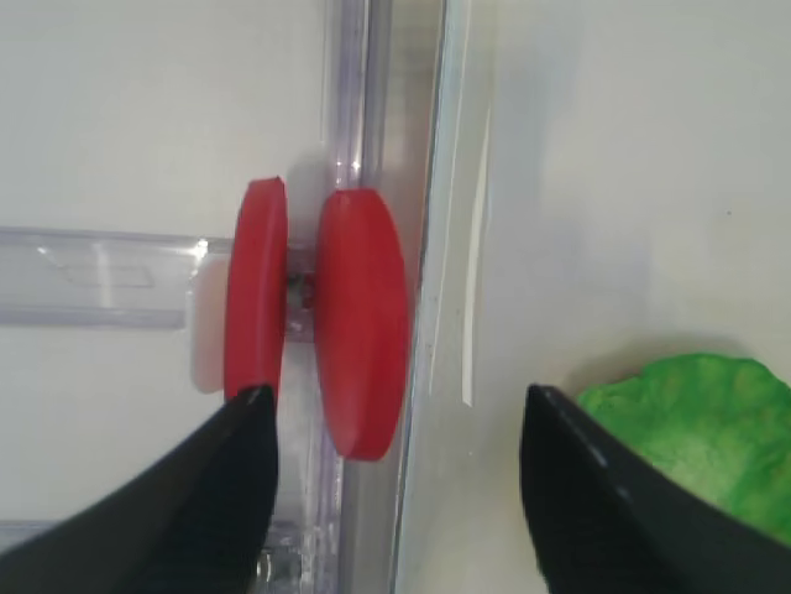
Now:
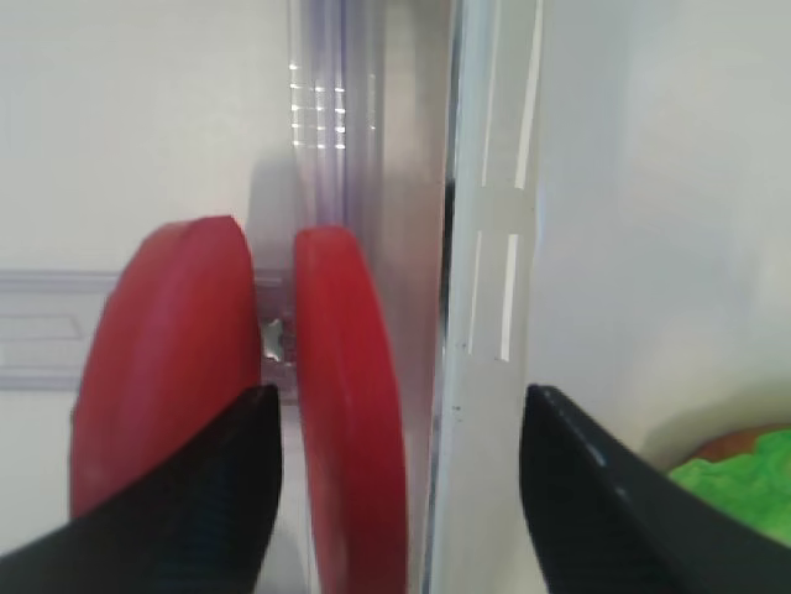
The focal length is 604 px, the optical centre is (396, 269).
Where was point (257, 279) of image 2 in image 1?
[288, 243]
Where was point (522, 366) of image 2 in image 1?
[477, 318]
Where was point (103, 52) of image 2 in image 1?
[194, 77]
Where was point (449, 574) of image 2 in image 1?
[419, 490]
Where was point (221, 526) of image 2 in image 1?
on the gripper
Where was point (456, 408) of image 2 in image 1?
[428, 346]
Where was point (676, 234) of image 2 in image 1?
[584, 222]
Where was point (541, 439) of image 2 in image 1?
on the gripper
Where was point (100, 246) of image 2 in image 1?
[175, 215]
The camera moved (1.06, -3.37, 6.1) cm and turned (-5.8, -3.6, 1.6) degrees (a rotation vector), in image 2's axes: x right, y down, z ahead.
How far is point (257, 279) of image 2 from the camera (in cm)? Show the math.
Same point in image 1: (288, 243)
Lens distortion: small
With the camera's turn undone = (288, 243) rotated by (5.8, 3.6, -1.6) degrees = (324, 184)
Disparity in y = 184 - 279 = -95 px
Pixels from centre = 184 - 269 = -85 px
Depth = (focal length · move down - pixels from centre · move ahead) / disparity = (604 · (-3.37) - (-85) · 6.1) / (-95) = (-2035.48 - (-518.5)) / (-95) = -1516.98 / (-95) = 16.0 cm
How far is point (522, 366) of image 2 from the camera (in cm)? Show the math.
Same point in image 1: (477, 318)
Lens distortion: small
With the camera's turn undone = (477, 318) rotated by (5.8, 3.6, -1.6) degrees = (516, 254)
Disparity in y = 254 - 366 = -112 px
Pixels from centre = 254 - 269 = -15 px
Depth = (focal length · move down - pixels from centre · move ahead) / disparity = (604 · (-3.37) - (-15) · 6.1) / (-112) = (-2035.48 - (-91.5)) / (-112) = -1943.98 / (-112) = 17.4 cm
